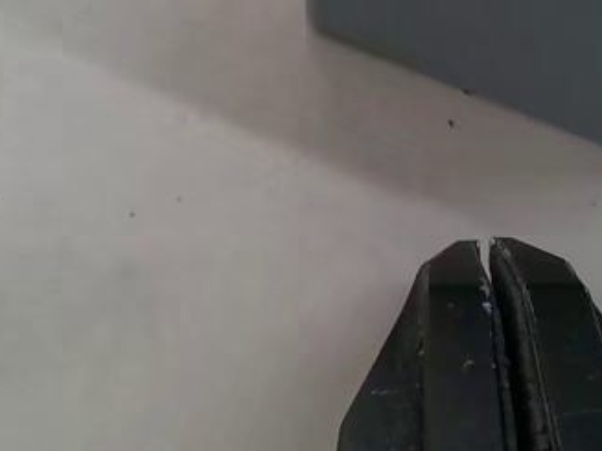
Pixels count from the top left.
**Question:** Which one is more distant from the lens: the spot at (463, 413) or the spot at (569, 83)?
**Answer:** spot at (569, 83)

**Question:** I need to know if the spot at (124, 262) is closer than 8 cm to the camera. (Y/N)
**Answer:** N

**Question:** Report the depth value at the spot at (496, 389). Give it in cm. Roughly is fine.
**Answer:** 6

**Question:** Range to the spot at (405, 343), in cm? Roughly is fine.
**Answer:** 7

**Question:** Estimate how far from the lens the spot at (144, 54) is. Give it in cm. Roughly is fine.
**Answer:** 13

**Question:** Could you estimate how far the spot at (37, 35) is from the camera, in cm? Roughly is fine.
**Answer:** 13

